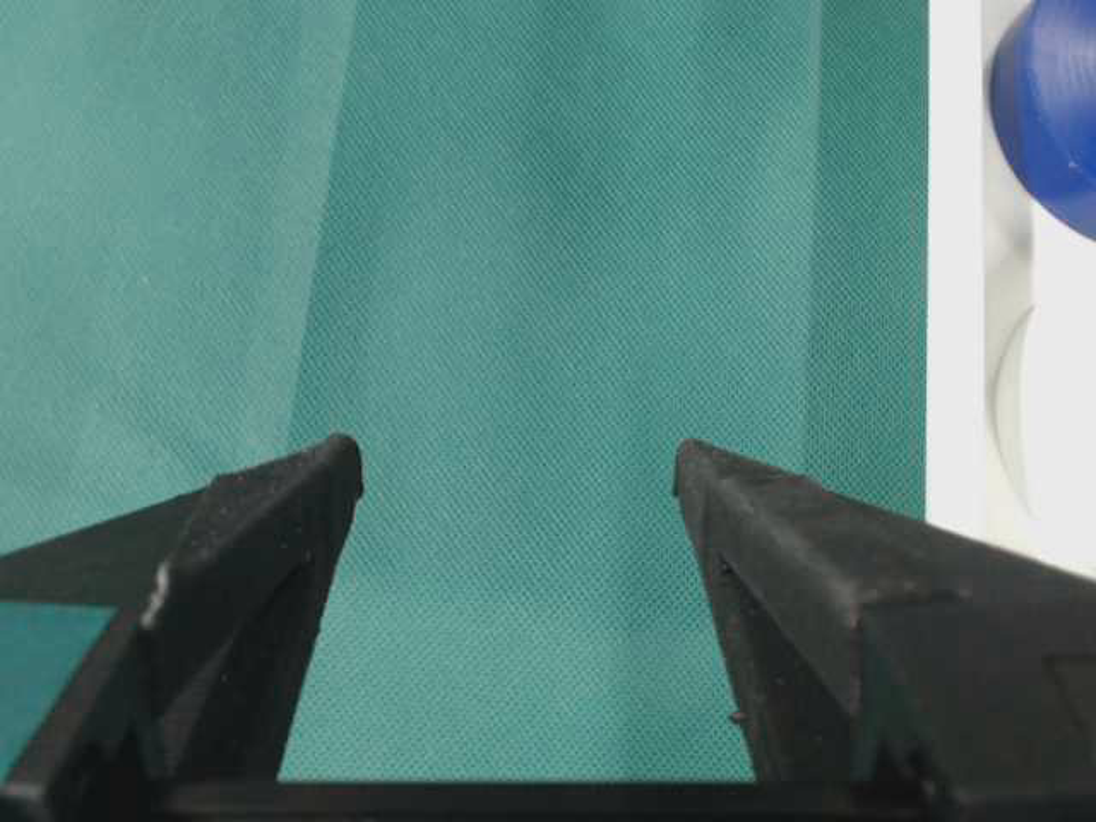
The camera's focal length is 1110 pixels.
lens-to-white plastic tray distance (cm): 25
